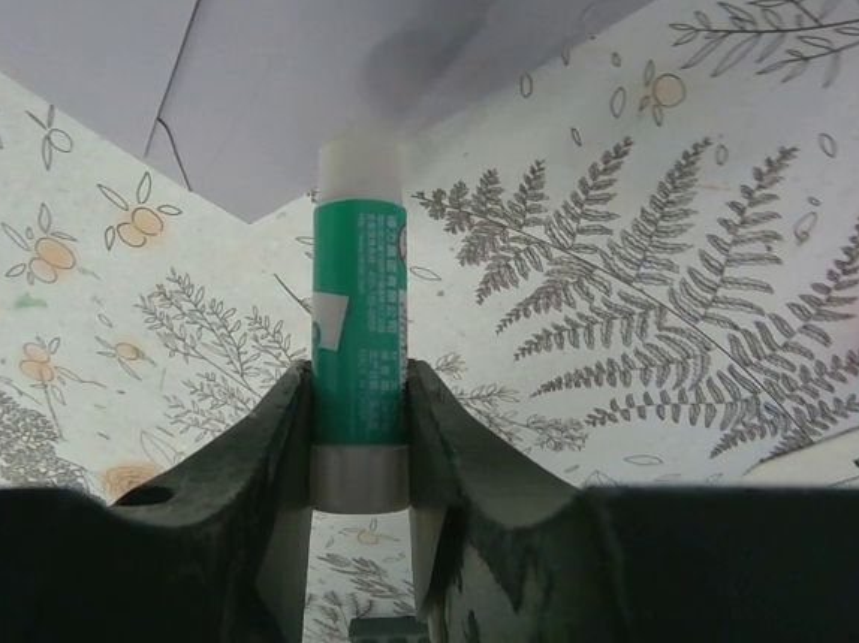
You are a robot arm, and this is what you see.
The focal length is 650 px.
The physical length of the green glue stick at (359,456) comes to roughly 3 inches.
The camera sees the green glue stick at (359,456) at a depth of 5 inches.
